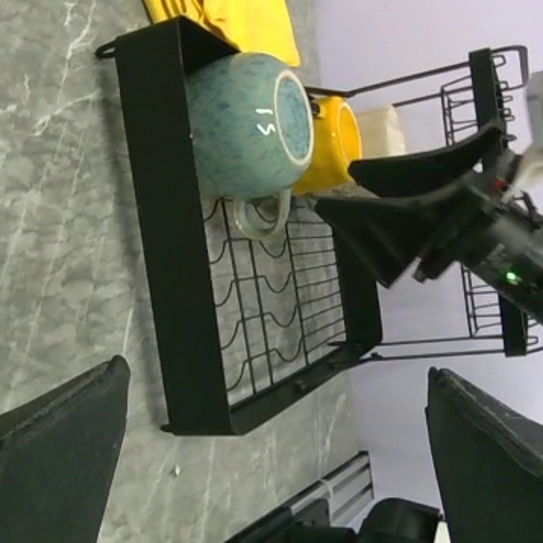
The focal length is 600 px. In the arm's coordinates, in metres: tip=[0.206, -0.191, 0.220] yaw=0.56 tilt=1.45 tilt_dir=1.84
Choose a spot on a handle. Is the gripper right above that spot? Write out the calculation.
Handle: pixel (257, 231)
Where the gripper would land: left of the image
Gap right in the image ~ 0.304 m
Gap up in the image ~ 0.233 m
Image right, in the arm's axes = (cos(yaw), sin(yaw)) = (cos(0.56), sin(0.56)) = (0.847, 0.531)
Image up, in the arm's axes = (-sin(yaw), cos(yaw)) = (-0.531, 0.847)
Move = gap right * image right + gap up * image up = 0.304 * (0.847, 0.531) + 0.233 * (-0.531, 0.847) = (0.134, 0.359) m
New position = tip + move = (0.206, -0.191) + (0.134, 0.359) = (0.340, 0.168) m
Distance to move = sqrt(0.134**2 + 0.359**2) = 0.383 m
Lined up (within 0.02 m)? 0.383 >= 0.02, so no
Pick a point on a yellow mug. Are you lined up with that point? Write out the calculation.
Yellow mug: pixel (337, 129)
Where the gripper would land: left of the image
Gap right in the image ~ 0.292 m
Gap up in the image ~ 0.316 m
Image right, in the arm's axes = (cos(yaw), sin(yaw)) = (cos(0.56), sin(0.56)) = (0.847, 0.531)
Image up, in the arm's axes = (-sin(yaw), cos(yaw)) = (-0.531, 0.847)
Move = gap right * image right + gap up * image up = 0.292 * (0.847, 0.531) + 0.316 * (-0.531, 0.847) = (0.080, 0.423) m
New position = tip + move = (0.206, -0.191) + (0.080, 0.423) = (0.286, 0.232) m
Distance to move = sqrt(0.080**2 + 0.423**2) = 0.430 m
Lined up (within 0.02 m)? 0.430 >= 0.02, so no
